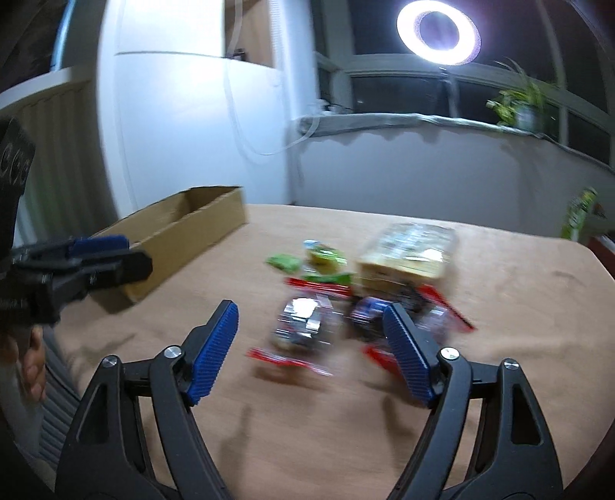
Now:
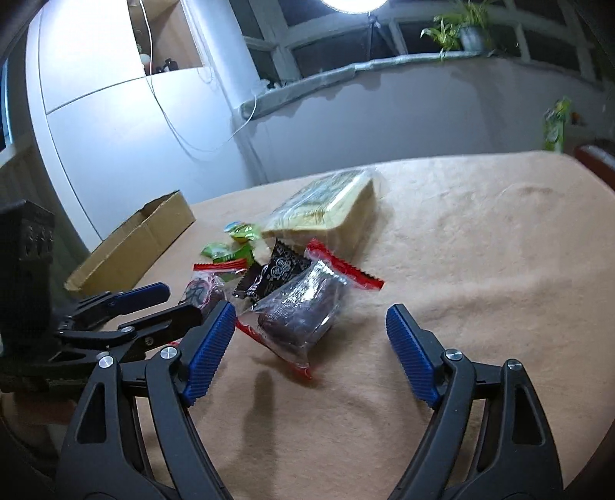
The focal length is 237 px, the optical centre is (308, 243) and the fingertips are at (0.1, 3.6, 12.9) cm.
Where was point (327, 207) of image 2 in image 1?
[426, 257]
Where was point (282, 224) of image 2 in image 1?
[387, 261]
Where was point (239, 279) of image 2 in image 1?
[347, 305]
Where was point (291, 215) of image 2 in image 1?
[395, 255]
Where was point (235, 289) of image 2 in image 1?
[346, 315]
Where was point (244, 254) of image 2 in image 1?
[347, 281]
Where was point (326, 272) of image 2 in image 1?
[448, 315]
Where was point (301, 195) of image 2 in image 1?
[394, 237]
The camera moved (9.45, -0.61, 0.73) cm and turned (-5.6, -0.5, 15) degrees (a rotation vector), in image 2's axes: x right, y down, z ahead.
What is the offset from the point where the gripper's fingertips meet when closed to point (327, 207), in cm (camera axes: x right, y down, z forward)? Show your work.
In image 1: (426, 257)
Lens distortion: too large to triangulate
Estimated depth ≈ 19.6 cm
Right of the camera = (x - centre x) × depth / focal length = (327 - 308) × 19.6 / 237 = 1.6 cm
Down from the camera = (y - centre y) × depth / focal length = (207 - 243) × 19.6 / 237 = -3.0 cm
Offset = (right, down, depth) - fingertips = (1.6, -3.0, 19.6) - (0.1, 3.6, 12.9) = (1.5, -6.6, 6.7) cm
Would closing now pinch that exact spot? no
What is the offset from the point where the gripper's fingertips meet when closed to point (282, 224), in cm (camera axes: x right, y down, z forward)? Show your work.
In image 1: (387, 261)
Lens distortion: small
With the camera's turn undone = (387, 261) rotated by (5.6, 0.5, -15) degrees = (388, 217)
Shift in x = 388 - 282 = 106 px
Pixels from centre = 388 - 308 = 80 px
Depth = (focal length × move right - pixels from centre × move ahead) / shift = (237 × 9.45 - 80 × 0.73) / 106 = (2239.65 - 58.4) / 106 = 2181.25 / 106 = 20.6 cm
Right of the camera = (x - centre x) × depth / focal length = (282 - 308) × 20.6 / 237 = -2.3 cm
Down from the camera = (y - centre y) × depth / focal length = (224 - 243) × 20.6 / 237 = -1.7 cm
Offset = (right, down, depth) - fingertips = (-2.3, -1.7, 20.6) - (0.1, 3.6, 12.9) = (-2.4, -5.3, 7.7) cm
Would closing now pinch that exact spot? no
